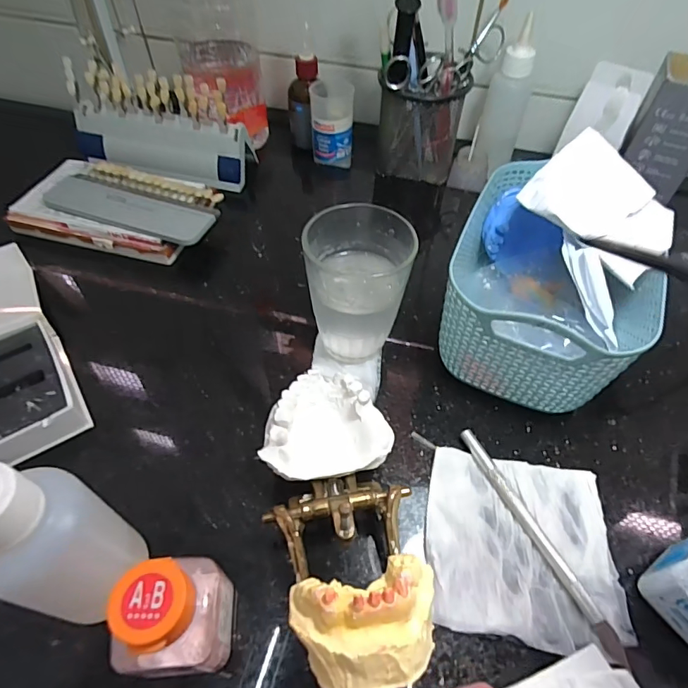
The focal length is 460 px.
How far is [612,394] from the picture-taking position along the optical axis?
1.052 feet

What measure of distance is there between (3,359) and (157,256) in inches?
5.28

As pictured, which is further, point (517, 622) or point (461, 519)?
point (461, 519)

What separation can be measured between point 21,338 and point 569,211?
370mm

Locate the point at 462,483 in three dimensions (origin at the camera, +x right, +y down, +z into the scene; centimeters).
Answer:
(7.1, 8.4, 27.7)

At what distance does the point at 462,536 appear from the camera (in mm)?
259

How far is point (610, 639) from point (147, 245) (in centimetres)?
40.1

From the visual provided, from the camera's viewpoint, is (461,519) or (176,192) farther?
(176,192)

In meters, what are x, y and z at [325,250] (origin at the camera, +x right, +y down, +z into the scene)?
(-0.012, -0.062, 0.304)

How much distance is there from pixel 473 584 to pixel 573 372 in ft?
0.418

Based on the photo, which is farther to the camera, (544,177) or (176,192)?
(176,192)

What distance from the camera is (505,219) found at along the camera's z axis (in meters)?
0.354

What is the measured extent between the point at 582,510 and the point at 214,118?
430 mm

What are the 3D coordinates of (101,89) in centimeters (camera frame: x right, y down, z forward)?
(-22.8, -23.9, 43.2)

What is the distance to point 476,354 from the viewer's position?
0.285m

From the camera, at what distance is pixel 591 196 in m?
0.287

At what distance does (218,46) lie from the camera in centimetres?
50.4

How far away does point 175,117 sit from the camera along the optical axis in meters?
0.433

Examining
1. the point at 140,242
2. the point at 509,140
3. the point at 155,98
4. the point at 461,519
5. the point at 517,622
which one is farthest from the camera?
the point at 509,140

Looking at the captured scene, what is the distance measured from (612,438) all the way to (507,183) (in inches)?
7.74

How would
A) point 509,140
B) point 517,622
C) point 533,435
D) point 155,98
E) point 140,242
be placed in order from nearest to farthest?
point 517,622 < point 533,435 < point 140,242 < point 155,98 < point 509,140

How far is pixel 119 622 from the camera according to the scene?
171 millimetres

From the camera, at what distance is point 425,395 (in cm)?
31.7
